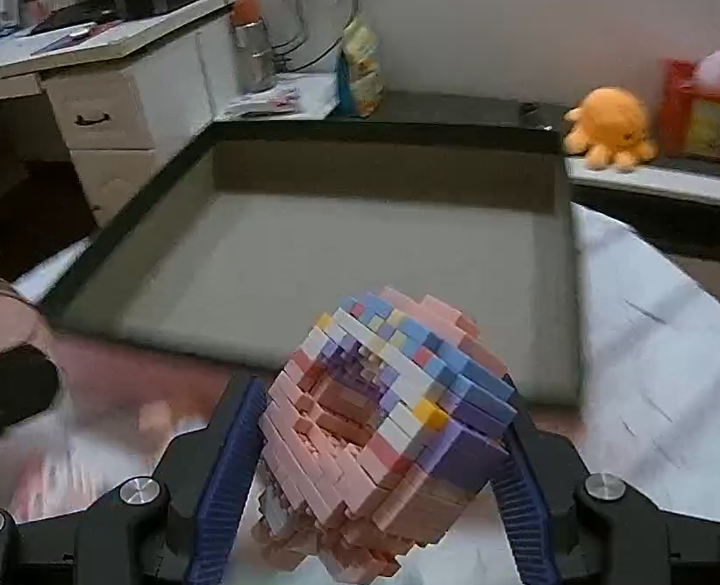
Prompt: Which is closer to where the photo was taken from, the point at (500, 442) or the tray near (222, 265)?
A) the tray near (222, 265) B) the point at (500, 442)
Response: B)

